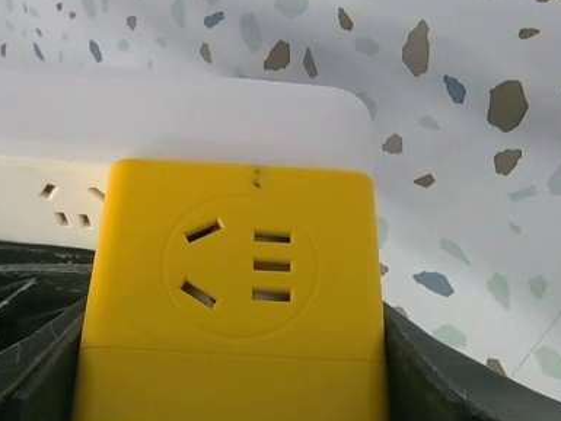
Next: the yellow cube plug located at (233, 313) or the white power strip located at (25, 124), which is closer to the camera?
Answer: The yellow cube plug
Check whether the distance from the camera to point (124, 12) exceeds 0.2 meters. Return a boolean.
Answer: True
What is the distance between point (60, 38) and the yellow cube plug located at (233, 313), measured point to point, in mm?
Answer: 368 millimeters
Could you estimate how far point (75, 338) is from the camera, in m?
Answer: 0.106 meters
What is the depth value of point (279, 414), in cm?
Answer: 10.0 centimeters
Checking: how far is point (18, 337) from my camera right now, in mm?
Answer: 195 millimeters
